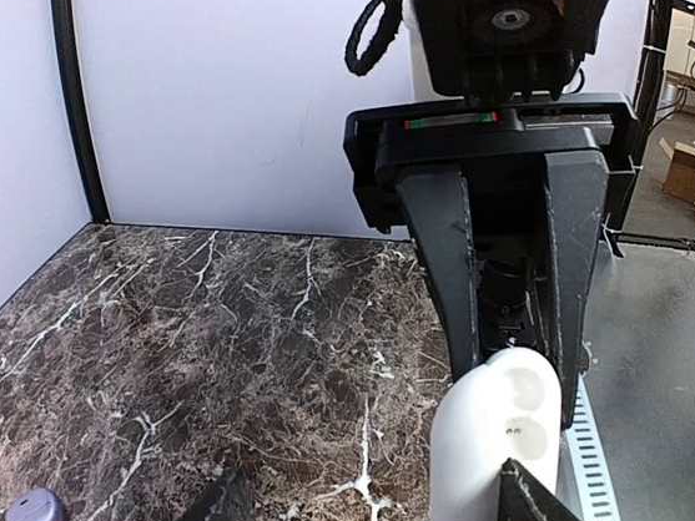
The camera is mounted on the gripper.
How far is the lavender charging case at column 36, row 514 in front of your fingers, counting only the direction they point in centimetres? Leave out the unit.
7.5
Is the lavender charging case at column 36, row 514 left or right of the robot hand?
left
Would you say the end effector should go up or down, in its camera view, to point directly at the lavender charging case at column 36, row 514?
down
